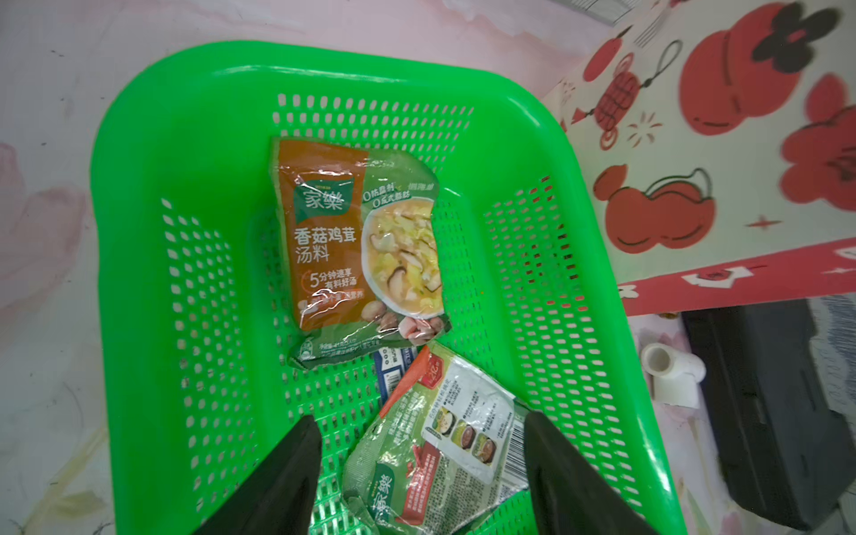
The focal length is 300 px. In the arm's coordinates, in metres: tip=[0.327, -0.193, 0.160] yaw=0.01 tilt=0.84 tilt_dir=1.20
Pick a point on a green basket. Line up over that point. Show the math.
Green basket: at (206, 396)
Spot straight below the gripper: (350, 390)
Gap right in the image ~ -0.076 m
Gap up in the image ~ 0.005 m
Image right, in the arm's axes = (cos(yaw), sin(yaw)) = (cos(0.01), sin(0.01)) = (1.000, 0.010)
Image up, in the arm's axes = (-sin(yaw), cos(yaw)) = (-0.010, 1.000)
Move = gap right * image right + gap up * image up = -0.076 * (1.000, 0.010) + 0.005 * (-0.010, 1.000) = (-0.076, 0.004) m
Target = tip + move = (0.327, -0.193) + (-0.076, 0.004) = (0.251, -0.189) m
Distance to move = sqrt((-0.076)**2 + 0.004**2) = 0.076 m
Lined up before moving (within 0.02 m)? 0.076 >= 0.02, so no
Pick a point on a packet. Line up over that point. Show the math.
Packet: at (435, 465)
Spot straight below the gripper: (350, 390)
Gap right in the image ~ 0.064 m
Gap up in the image ~ -0.051 m
Image right, in the arm's axes = (cos(yaw), sin(yaw)) = (cos(0.01), sin(0.01)) = (1.000, 0.010)
Image up, in the arm's axes = (-sin(yaw), cos(yaw)) = (-0.010, 1.000)
Move = gap right * image right + gap up * image up = 0.064 * (1.000, 0.010) + (-0.051) * (-0.010, 1.000) = (0.065, -0.050) m
Target = tip + move = (0.327, -0.193) + (0.065, -0.050) = (0.392, -0.243) m
Distance to move = sqrt(0.065**2 + (-0.050)**2) = 0.082 m
Lined up before moving (within 0.02 m)? 0.082 >= 0.02, so no
